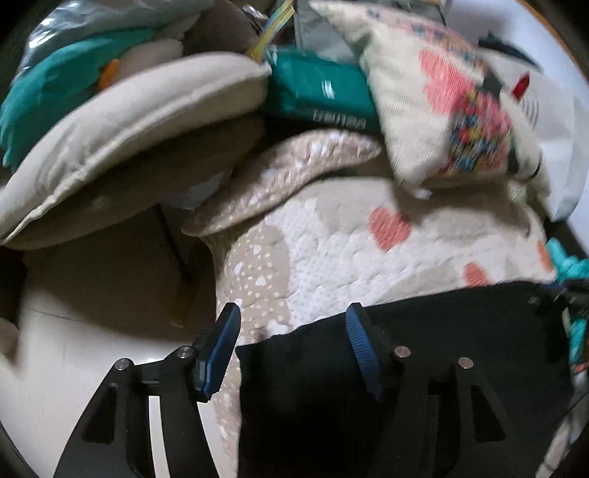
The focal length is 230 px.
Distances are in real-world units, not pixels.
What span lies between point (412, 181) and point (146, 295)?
22.22 inches

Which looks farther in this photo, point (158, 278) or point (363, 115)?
point (158, 278)

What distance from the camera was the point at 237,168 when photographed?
207 millimetres

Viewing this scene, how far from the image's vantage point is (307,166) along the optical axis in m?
0.21

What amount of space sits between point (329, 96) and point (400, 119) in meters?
0.08

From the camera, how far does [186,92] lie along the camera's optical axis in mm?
119

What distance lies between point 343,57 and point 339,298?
1.016 feet

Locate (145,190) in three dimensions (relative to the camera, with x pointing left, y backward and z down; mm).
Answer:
(120, -150, -46)

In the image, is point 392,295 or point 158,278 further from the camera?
point 158,278

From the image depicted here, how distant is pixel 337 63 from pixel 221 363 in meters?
0.34

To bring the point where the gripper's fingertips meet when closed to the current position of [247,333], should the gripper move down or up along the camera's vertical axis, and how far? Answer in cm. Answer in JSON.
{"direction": "down", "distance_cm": 2.8}

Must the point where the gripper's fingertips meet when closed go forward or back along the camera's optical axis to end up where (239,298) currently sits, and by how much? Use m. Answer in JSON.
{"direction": "forward", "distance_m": 0.040}

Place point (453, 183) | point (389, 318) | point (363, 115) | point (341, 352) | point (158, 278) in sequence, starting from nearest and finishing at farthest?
point (341, 352) < point (389, 318) < point (453, 183) < point (363, 115) < point (158, 278)

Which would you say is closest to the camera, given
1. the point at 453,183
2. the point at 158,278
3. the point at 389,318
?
the point at 389,318

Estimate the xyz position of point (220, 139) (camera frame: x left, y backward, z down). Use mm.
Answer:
(64, -174, -94)

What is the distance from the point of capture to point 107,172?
0.12 metres

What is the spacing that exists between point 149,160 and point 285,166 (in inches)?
4.82

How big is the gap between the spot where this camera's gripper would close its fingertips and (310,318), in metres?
0.03

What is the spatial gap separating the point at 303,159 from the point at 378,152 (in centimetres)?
9.8

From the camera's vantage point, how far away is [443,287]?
0.554 ft

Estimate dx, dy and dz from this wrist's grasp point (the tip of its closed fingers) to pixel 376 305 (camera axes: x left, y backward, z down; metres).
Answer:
(-0.060, -0.021, 0.007)

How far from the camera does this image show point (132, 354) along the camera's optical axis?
37.0 cm

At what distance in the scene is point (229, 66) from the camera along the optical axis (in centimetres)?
14.0

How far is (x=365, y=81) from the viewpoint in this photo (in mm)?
219

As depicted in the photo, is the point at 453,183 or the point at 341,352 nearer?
the point at 341,352

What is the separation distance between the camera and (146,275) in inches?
18.85

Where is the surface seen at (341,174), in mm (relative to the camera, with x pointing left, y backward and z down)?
(-47, -216, -73)
